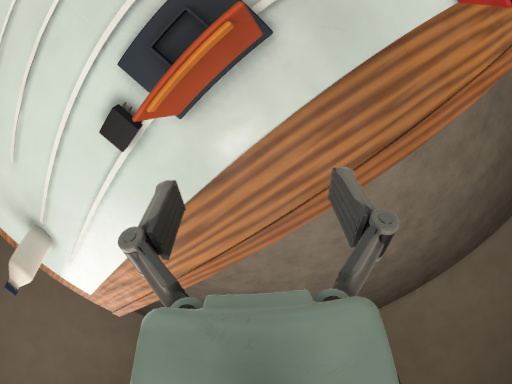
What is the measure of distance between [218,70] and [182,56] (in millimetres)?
71

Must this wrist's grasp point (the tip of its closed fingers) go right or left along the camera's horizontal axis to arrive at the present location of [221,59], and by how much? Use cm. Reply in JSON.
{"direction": "left", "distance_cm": 3.3}

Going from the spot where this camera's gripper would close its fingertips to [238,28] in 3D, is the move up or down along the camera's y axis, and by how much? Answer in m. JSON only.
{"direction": "up", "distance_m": 0.133}

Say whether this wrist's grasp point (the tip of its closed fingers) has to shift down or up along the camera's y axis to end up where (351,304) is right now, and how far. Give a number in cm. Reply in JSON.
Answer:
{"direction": "down", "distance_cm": 3.3}

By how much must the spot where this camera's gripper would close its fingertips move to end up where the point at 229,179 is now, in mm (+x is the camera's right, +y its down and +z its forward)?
(-45, -19, 235)

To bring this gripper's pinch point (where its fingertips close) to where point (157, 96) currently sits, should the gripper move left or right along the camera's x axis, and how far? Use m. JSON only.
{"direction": "left", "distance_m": 0.080}

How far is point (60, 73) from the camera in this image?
0.203 metres

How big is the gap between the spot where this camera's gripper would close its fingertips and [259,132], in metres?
0.174

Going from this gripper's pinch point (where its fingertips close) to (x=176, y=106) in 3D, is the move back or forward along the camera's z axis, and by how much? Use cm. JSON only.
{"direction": "forward", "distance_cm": 7.3}

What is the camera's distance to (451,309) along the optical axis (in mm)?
2173

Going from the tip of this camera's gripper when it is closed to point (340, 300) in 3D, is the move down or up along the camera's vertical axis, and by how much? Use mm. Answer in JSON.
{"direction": "down", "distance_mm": 33}

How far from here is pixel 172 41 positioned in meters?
0.198

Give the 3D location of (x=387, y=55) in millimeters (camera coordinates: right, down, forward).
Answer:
(196, -204, 239)

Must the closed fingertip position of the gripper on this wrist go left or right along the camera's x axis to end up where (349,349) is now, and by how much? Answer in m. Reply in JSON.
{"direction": "right", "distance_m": 0.023}

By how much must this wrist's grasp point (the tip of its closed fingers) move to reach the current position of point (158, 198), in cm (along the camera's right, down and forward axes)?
(-5.4, 0.6, -2.2)

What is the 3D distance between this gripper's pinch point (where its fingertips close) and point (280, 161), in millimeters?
225

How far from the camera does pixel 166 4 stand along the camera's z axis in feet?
0.551

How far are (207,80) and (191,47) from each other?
74 mm

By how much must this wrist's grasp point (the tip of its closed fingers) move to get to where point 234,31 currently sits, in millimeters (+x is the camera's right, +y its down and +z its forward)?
(-17, -130, 9)

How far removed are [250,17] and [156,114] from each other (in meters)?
0.125
